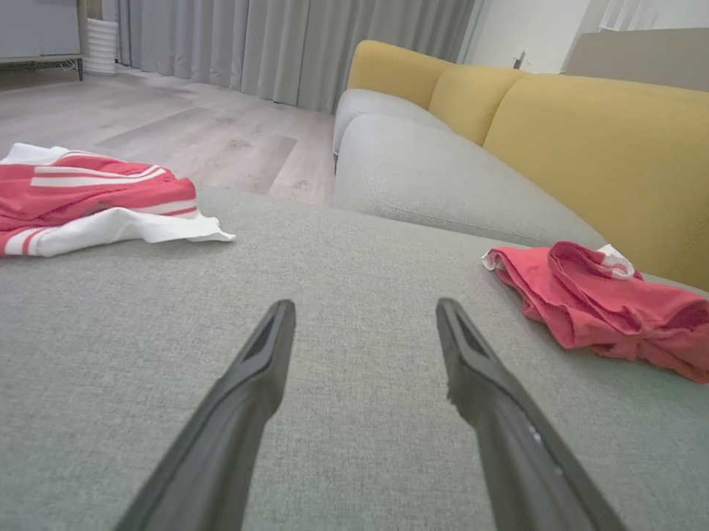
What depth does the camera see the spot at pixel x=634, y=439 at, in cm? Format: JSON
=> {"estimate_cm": 21.3}
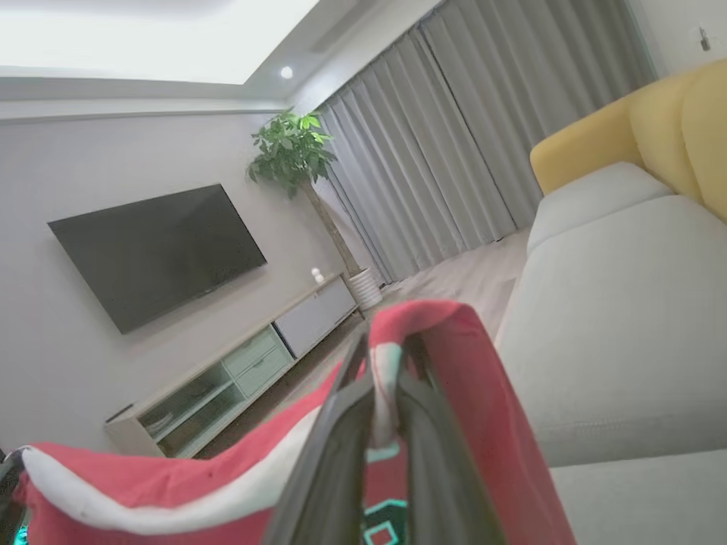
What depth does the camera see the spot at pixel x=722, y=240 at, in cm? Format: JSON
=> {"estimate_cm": 75.9}
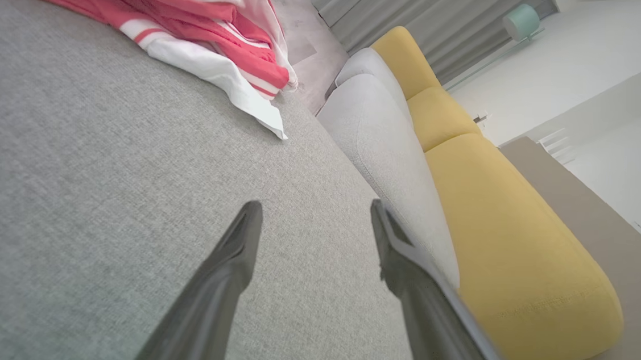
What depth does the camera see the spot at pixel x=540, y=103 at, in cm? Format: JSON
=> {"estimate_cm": 189.8}
